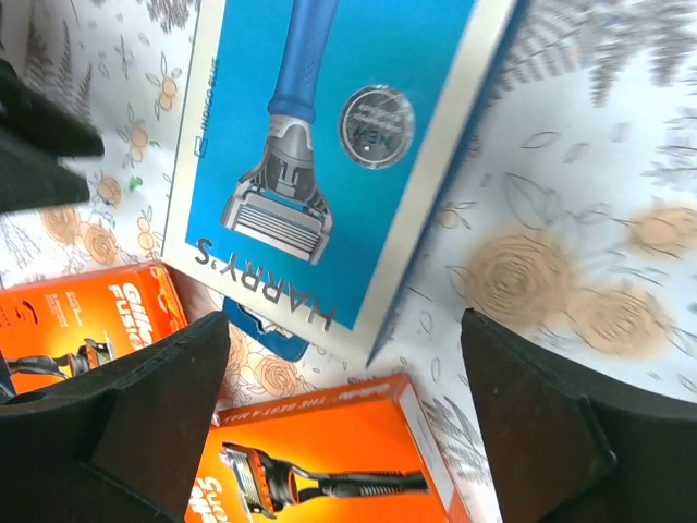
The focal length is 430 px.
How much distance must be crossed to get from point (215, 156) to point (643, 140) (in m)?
0.163

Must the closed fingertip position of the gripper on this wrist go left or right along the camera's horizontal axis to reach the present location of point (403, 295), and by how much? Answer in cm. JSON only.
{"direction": "right", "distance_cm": 2.7}

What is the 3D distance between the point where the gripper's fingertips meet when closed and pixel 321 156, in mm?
63

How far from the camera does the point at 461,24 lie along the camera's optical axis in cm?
13.1

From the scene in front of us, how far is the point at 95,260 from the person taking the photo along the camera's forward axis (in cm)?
28.5

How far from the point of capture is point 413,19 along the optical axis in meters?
0.137

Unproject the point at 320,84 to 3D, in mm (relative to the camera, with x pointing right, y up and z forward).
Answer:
(-10, 66, 155)

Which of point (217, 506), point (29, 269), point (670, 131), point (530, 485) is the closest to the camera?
point (530, 485)

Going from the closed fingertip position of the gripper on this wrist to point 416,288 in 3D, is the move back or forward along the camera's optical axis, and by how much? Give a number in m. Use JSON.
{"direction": "forward", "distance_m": 0.049}

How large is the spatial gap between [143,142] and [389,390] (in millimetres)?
190

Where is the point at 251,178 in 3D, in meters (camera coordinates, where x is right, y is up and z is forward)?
(-0.040, 0.036, 0.176)

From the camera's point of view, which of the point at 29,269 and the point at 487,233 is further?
the point at 29,269

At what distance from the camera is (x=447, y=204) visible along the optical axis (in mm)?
182

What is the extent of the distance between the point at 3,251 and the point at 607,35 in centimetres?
40.3

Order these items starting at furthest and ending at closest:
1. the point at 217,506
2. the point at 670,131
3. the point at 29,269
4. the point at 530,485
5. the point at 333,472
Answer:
the point at 29,269 → the point at 217,506 → the point at 333,472 → the point at 670,131 → the point at 530,485

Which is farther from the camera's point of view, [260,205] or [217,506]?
[217,506]

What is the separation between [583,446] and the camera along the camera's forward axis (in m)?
0.073

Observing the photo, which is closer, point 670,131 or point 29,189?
point 670,131

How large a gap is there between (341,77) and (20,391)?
1.123 ft

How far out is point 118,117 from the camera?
24.3 cm

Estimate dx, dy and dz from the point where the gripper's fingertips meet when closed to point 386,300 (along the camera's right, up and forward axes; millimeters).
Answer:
(16, 6, 17)

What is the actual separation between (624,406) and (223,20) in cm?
17.4

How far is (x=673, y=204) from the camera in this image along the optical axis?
5.91 inches

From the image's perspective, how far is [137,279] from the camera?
236mm

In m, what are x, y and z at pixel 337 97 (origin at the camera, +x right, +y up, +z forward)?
(-0.004, 0.061, 0.153)

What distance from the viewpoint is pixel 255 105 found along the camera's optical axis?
0.166 meters

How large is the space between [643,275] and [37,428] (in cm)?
18.5
